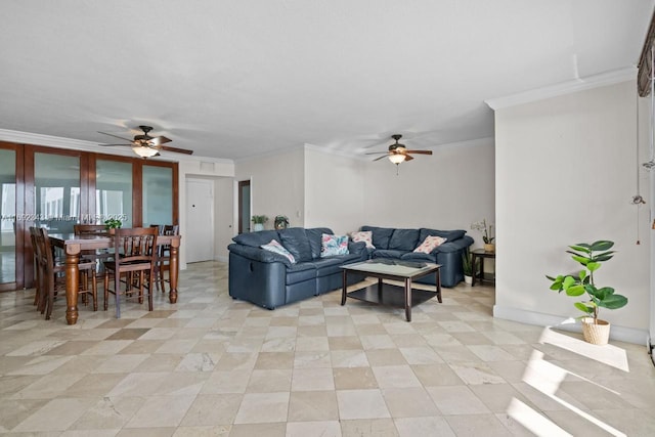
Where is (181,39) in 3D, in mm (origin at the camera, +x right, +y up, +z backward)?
(-1096, 1346, -2281)

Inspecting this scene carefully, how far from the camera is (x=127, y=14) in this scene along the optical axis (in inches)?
78.7

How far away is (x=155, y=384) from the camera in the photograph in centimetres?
216

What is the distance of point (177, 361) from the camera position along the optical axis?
98.3 inches

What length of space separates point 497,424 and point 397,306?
1.87 meters

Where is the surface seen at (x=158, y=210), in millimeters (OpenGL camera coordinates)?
(-3595, 174, -6441)

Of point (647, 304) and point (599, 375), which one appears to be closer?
point (599, 375)

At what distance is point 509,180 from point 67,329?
201 inches

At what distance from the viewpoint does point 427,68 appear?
2.77m

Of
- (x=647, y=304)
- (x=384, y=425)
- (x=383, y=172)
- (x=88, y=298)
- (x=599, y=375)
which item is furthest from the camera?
(x=383, y=172)

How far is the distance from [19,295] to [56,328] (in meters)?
2.29

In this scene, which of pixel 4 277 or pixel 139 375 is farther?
pixel 4 277

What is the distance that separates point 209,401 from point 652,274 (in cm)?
374

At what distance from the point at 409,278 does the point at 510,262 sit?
3.86 feet

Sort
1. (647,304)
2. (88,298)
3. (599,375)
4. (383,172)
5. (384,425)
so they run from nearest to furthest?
(384,425), (599,375), (647,304), (88,298), (383,172)

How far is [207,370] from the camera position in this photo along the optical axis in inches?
92.1

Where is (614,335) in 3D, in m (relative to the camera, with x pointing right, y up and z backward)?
(2.73, -1.11, -2.88)

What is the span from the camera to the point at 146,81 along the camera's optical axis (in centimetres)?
300

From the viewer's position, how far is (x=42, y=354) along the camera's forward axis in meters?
2.62

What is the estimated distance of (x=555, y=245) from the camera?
126 inches

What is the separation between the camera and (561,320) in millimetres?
3150

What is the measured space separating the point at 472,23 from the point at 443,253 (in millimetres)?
3588

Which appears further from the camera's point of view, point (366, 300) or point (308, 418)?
point (366, 300)
